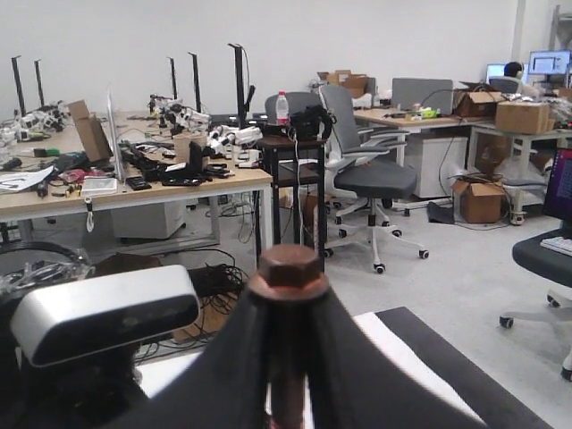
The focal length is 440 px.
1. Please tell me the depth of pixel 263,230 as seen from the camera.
Approx. 202.7 centimeters
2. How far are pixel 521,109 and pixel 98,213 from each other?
Approx. 323.7 centimeters
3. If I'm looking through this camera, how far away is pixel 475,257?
Approx. 276.6 centimeters
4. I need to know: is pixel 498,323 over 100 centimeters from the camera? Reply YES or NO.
YES
